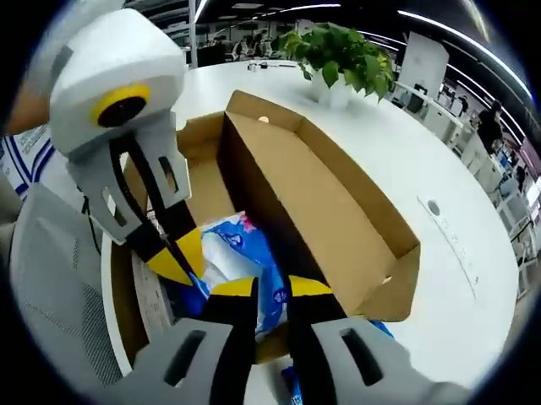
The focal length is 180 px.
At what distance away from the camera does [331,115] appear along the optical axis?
461mm

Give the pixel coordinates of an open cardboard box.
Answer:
(339,202)

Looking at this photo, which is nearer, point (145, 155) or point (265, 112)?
point (145, 155)

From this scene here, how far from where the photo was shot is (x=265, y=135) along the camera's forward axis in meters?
0.24

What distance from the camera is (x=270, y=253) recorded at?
0.487ft

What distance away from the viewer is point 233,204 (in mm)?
241

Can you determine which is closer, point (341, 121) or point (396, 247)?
point (396, 247)

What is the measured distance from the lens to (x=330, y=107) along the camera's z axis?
500mm

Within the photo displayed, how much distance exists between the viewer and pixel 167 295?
116 mm

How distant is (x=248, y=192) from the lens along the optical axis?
20.4 centimetres

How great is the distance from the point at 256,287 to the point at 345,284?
6.1 cm

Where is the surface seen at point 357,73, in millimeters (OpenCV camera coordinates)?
(238, -347, 357)

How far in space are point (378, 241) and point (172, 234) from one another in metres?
0.21

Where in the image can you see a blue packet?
(295,397)

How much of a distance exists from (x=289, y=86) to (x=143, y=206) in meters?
0.69

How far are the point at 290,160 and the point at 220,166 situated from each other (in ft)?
0.43

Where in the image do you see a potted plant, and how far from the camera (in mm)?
(339,55), 337 mm

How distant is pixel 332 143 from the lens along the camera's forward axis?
0.27 metres

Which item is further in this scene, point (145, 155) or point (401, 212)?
point (401, 212)

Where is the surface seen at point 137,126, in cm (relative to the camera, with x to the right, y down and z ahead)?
(-7.9, -4.3, 7.6)
